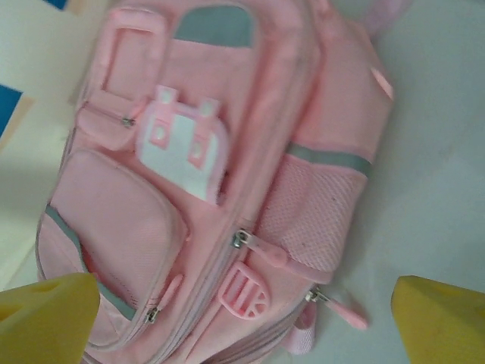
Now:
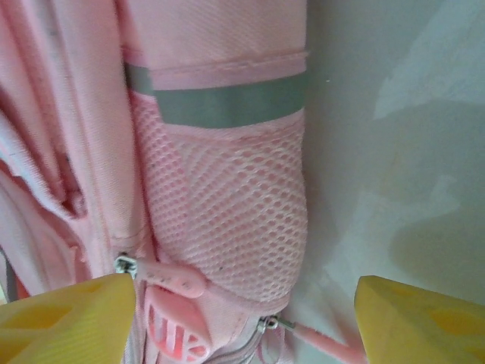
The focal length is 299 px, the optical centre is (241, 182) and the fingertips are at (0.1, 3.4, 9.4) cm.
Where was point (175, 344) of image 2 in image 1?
[245, 300]
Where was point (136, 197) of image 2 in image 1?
[264, 200]
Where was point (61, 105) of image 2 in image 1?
[258, 143]
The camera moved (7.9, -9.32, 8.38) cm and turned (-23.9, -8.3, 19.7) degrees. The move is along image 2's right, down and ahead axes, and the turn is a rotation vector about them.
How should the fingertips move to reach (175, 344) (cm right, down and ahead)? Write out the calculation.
Same point in image 1: (245, 300)
Lens distortion: small
With the camera's turn undone = (245, 300) rotated by (23.9, 8.3, -19.7) degrees = (304, 158)
Shift in y = 158 − 344 = -186 px
Pixels from centre = 158 − 182 = -24 px
Depth = (focal length × move down − pixels from centre × move ahead) / shift = (299 × (-9.32) − (-24) × 8.38) / (-186) = (-2786.68 − (-201.12)) / (-186) = -2585.56 / (-186) = 13.9 cm
Right of the camera = (x − centre x) × depth / focal length = (175 − 241) × 13.9 / 299 = -3.1 cm
Down from the camera = (y − centre y) × depth / focal length = (344 − 182) × 13.9 / 299 = 7.5 cm
From the fingertips = (right, down, depth) − fingertips = (-3.1, 7.5, 13.9) − (0.1, 3.4, 9.4) = (-3.2, 4.1, 4.5) cm
Between the fingers? no
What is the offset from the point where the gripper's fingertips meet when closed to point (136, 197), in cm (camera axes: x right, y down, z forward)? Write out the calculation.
Same point in image 1: (264, 200)
Lens distortion: small
With the camera's turn undone = (264, 200) rotated by (23.9, 8.3, -19.7) degrees = (294, 54)
Shift in x = 294 − 136 = 158 px
Pixels from centre = 294 − 241 = 53 px
Depth = (focal length × move right − pixels from centre × move ahead) / shift = (299 × 7.9 − 53 × 8.38) / 158 = (2362.1 − 444.14) / 158 = 1917.96 / 158 = 12.1 cm
Right of the camera = (x − centre x) × depth / focal length = (136 − 241) × 12.1 / 299 = -4.2 cm
Down from the camera = (y − centre y) × depth / focal length = (197 − 182) × 12.1 / 299 = 0.6 cm
From the fingertips = (right, down, depth) − fingertips = (-4.2, 0.6, 12.1) − (0.1, 3.4, 9.4) = (-4.3, -2.8, 2.7) cm
Between the fingers? no
